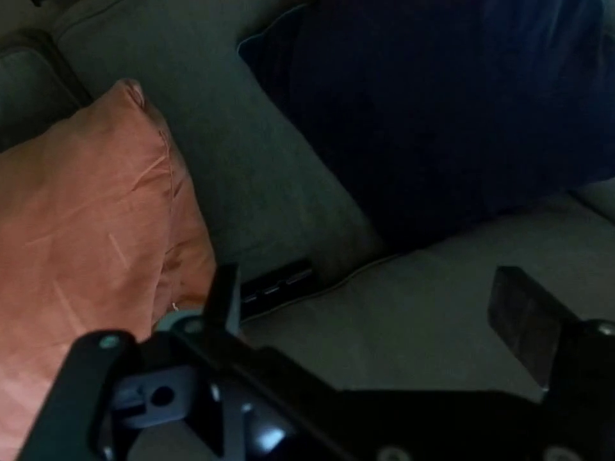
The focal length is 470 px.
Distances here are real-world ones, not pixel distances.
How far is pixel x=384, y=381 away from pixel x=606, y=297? around 28.8 centimetres
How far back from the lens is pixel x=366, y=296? around 73.7 centimetres
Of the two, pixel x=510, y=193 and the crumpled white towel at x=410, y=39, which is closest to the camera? not in this picture
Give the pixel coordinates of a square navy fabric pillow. x=457, y=109
